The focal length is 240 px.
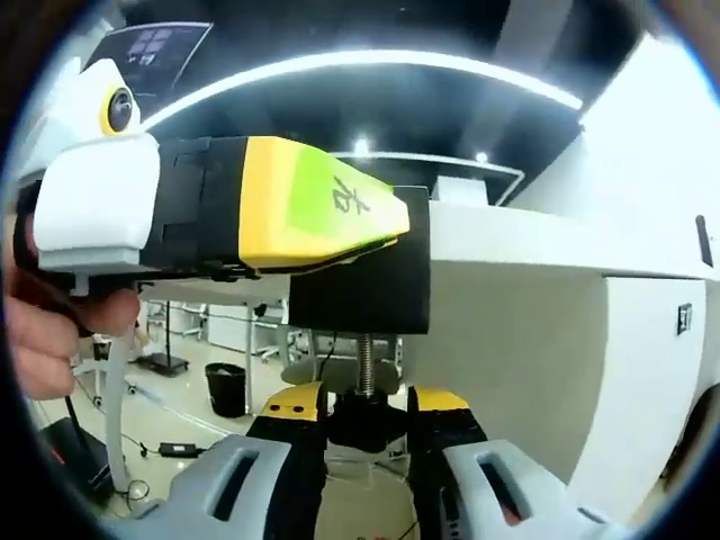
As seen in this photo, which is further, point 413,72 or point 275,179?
point 413,72

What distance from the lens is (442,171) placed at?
331.0cm

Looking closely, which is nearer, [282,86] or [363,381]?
[363,381]

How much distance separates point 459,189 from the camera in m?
3.189

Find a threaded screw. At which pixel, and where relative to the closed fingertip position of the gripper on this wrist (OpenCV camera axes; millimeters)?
(365,365), offset (-14, -15, -31)

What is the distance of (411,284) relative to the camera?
0.250ft

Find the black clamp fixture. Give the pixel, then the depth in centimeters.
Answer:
[360, 281], 7.7 centimeters

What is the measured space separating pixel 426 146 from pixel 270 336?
3.188m

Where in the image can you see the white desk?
[530,305]

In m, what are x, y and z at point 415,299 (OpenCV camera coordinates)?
(0.014, 0.009, 0.075)

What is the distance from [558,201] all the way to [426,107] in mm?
2020

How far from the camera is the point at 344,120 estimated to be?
255.7cm

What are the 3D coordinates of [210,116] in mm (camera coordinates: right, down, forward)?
(-2128, -2050, 2099)

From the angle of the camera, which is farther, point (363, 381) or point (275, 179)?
point (363, 381)

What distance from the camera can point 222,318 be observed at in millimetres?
2293

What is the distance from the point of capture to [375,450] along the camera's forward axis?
79 mm

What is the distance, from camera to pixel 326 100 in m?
2.190

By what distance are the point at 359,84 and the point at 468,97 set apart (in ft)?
3.907

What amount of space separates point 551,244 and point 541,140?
11.581ft

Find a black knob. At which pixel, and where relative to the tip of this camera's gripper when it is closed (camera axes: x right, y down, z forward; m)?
(365, 419), offset (-0.014, 0.008, -0.041)

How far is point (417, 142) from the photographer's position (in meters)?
2.881
